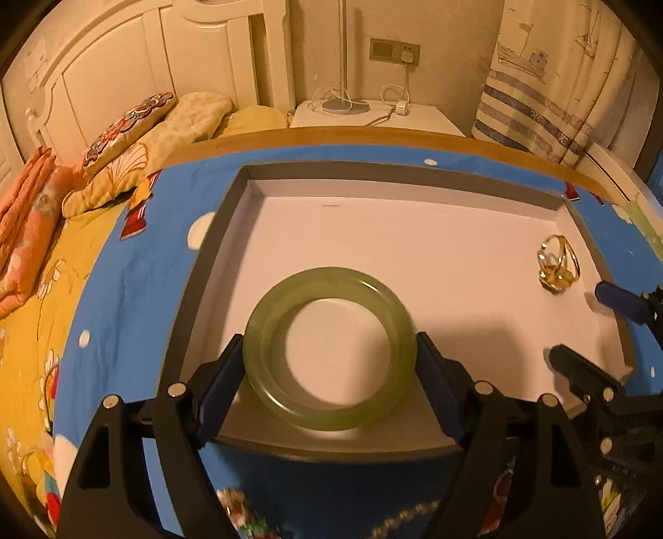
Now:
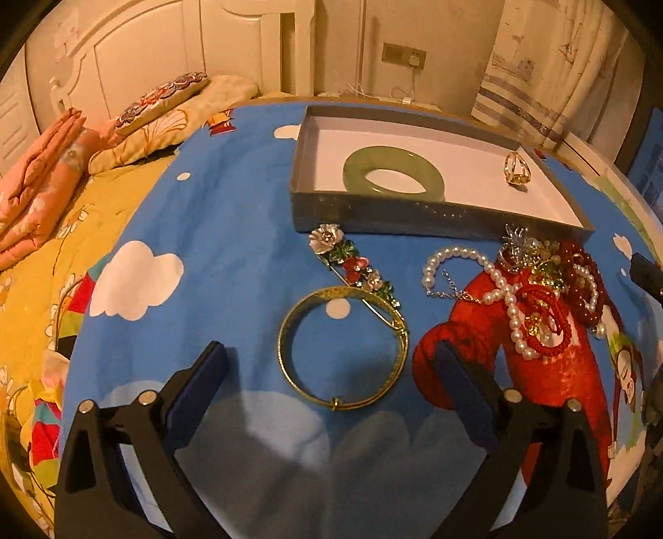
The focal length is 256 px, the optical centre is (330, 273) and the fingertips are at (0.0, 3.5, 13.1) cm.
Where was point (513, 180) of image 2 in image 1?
[551, 283]
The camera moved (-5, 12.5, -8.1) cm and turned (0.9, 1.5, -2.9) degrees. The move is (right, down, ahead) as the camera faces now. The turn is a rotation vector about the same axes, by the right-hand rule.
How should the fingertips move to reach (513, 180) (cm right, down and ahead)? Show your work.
In image 1: (551, 283)
Lens distortion: too large to triangulate
Depth by eye ≈ 21.6 cm
Right of the camera ≈ 20.3 cm
Down from the camera ≈ -10.2 cm
From the fingertips = (right, down, depth) - fingertips = (20.3, -10.2, 21.6) - (0.0, 3.5, 13.1) = (20.3, -13.7, 8.5) cm
Between the fingers? no
